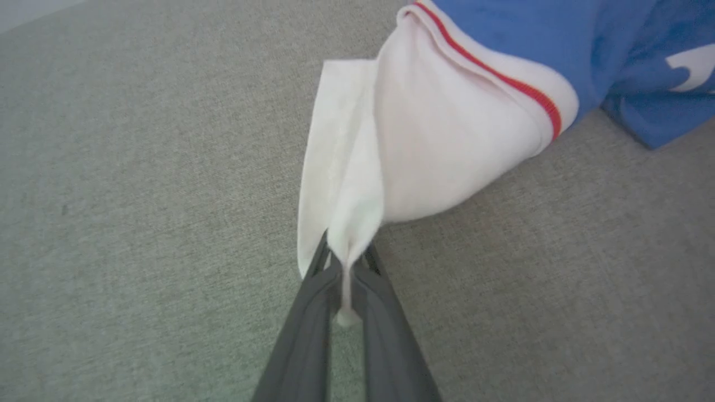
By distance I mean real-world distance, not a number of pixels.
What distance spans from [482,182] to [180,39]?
20.3cm

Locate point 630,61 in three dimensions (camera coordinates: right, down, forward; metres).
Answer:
(0.113, -0.055, 0.105)

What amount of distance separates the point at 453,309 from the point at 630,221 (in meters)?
0.087

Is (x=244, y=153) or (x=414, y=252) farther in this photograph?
(x=244, y=153)

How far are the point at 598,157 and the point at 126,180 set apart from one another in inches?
8.80

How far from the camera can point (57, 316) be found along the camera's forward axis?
0.110 m

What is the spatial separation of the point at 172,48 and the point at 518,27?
0.195 m

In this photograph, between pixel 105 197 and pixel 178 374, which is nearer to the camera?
pixel 178 374

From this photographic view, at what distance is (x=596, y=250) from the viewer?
109mm

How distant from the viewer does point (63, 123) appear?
6.06 inches

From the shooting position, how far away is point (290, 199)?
4.73 inches

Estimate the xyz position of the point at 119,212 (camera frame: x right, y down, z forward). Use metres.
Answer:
(-0.110, 0.008, 0.125)

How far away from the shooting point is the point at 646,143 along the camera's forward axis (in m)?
0.123

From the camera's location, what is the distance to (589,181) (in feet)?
0.389

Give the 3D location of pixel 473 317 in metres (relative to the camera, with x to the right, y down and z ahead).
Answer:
(0.045, 0.047, 0.103)

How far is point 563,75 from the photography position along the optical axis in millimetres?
95

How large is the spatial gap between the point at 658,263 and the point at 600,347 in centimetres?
4.5

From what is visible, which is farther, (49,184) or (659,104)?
(49,184)

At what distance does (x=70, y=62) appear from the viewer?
0.181 m

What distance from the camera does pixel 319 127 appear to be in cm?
12.0

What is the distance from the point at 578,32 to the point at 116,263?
20.6cm
